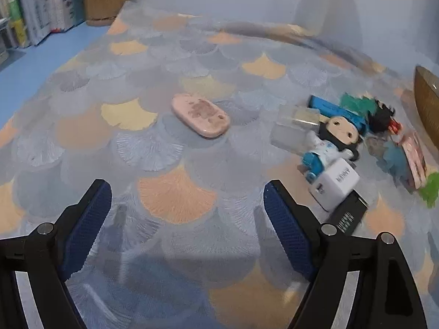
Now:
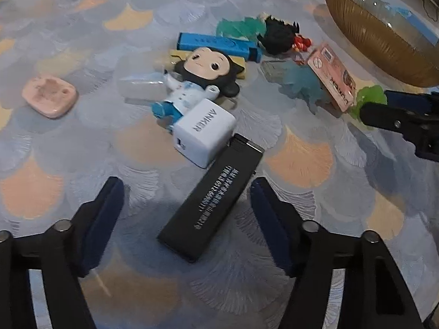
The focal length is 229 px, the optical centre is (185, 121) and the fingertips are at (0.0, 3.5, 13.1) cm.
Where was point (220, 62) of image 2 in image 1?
[353, 132]
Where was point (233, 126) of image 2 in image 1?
[356, 184]
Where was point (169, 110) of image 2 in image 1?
[315, 161]
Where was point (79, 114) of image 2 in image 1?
[231, 142]
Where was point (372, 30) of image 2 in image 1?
out of view
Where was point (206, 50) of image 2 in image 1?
[344, 120]
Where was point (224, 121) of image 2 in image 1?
[354, 179]
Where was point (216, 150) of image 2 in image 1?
[344, 199]
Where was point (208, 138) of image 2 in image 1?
[345, 188]
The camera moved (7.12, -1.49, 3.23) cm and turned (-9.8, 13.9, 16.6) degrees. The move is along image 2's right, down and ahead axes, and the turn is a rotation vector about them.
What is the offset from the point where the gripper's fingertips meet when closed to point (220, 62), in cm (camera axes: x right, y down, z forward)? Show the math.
Match in image 1: (353, 132)
Lens distortion: too large to triangulate
Estimated depth: about 15.0 cm
Right of the camera: about 2.4 cm
Down from the camera: about -4.0 cm
Offset = (right, down, depth) - fingertips = (2.4, -4.0, 15.0) - (0.0, 3.5, 13.1) = (2.4, -7.5, 1.9) cm
Between the fingers? no
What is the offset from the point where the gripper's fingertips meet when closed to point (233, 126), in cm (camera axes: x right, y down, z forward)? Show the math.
Match in image 1: (356, 184)
Lens distortion: too large to triangulate
Estimated depth: about 13.3 cm
Right of the camera = (x - centre x) * depth / focal length = (233 - 185) * 13.3 / 229 = 2.8 cm
Down from the camera = (y - centre y) * depth / focal length = (126 - 121) * 13.3 / 229 = 0.3 cm
Offset = (right, down, depth) - fingertips = (2.8, 0.3, 13.3) - (0.0, 3.5, 13.1) = (2.8, -3.2, 0.2) cm
Between the fingers? no
